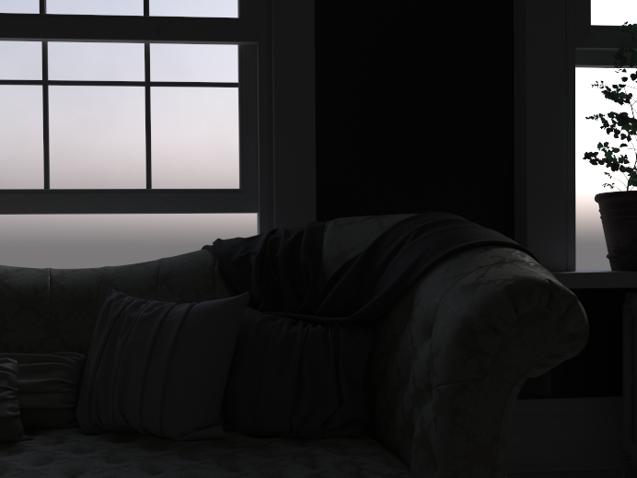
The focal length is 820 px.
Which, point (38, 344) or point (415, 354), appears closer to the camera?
point (415, 354)

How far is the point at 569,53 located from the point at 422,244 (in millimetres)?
1696

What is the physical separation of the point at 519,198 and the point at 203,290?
1608 millimetres

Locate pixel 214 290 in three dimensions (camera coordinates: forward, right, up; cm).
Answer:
(285, -36, -18)

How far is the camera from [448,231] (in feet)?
8.14

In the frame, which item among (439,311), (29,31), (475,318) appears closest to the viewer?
(475,318)

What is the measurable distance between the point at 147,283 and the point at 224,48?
1.20 m

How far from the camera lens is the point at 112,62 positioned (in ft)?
11.3

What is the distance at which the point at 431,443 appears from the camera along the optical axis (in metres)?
2.06

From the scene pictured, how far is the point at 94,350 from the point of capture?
8.50 ft

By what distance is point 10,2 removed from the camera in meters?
3.33

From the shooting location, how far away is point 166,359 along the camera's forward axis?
2.42 m

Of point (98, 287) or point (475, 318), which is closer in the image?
point (475, 318)

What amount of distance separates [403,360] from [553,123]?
5.70 feet

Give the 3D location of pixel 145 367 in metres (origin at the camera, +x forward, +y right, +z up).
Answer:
(2.43, -0.52, -0.39)

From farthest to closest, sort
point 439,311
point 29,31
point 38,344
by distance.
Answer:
point 29,31
point 38,344
point 439,311

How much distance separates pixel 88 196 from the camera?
3395 mm

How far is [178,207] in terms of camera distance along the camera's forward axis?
3.46 meters

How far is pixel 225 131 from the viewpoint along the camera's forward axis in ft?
11.6

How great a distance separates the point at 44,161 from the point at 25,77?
1.18 feet

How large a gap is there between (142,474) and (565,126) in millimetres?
2549

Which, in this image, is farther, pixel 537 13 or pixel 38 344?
pixel 537 13

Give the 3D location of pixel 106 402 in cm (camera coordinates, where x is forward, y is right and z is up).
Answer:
(247, -65, -50)
